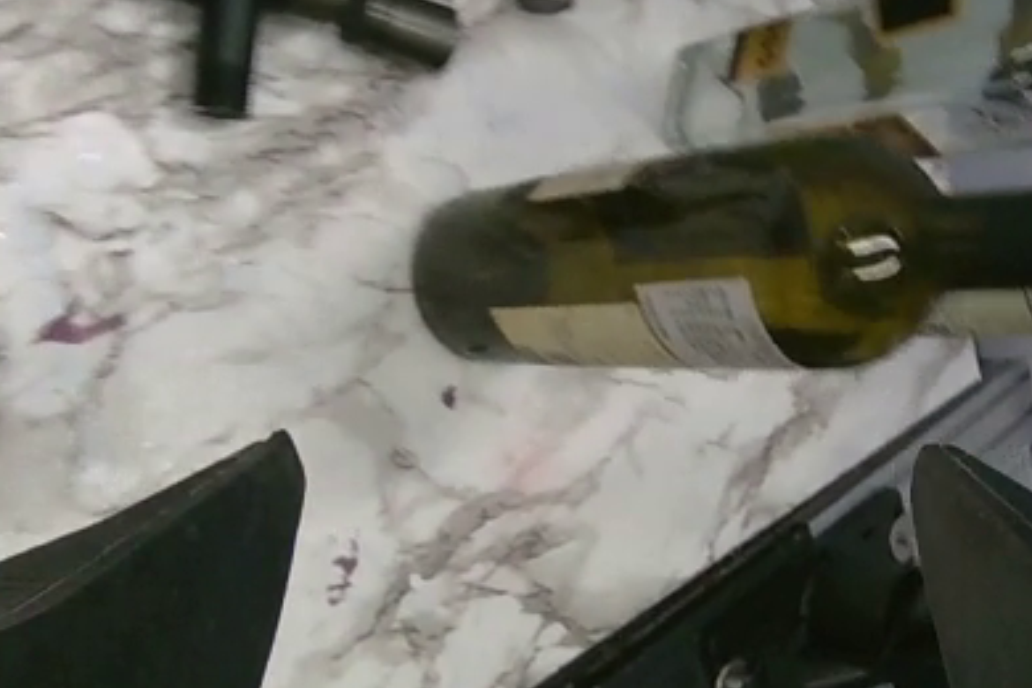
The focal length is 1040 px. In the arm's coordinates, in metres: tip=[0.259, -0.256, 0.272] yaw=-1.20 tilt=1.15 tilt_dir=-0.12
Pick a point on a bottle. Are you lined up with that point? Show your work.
Bottle: at (684, 258)
Spot straight below the gripper: (45, 428)
Error right in the image ≈ 0.131 m
Error up in the image ≈ 0.052 m
Image right, in the arm's axes = (cos(yaw), sin(yaw)) = (cos(-1.20), sin(-1.20)) = (0.362, -0.932)
Image up, in the arm's axes = (-sin(yaw), cos(yaw)) = (0.932, 0.362)
Move = error right × image right + error up × image up = 0.131 × (0.362, -0.932) + 0.052 × (0.932, 0.362) = (0.096, -0.103) m
Target = tip + move = (0.259, -0.256) + (0.096, -0.103) = (0.355, -0.359) m
Distance to move = √(0.096² + (-0.103)²) = 0.141 m
Lined up (within 0.02 m)? 0.141 ≥ 0.02, so no
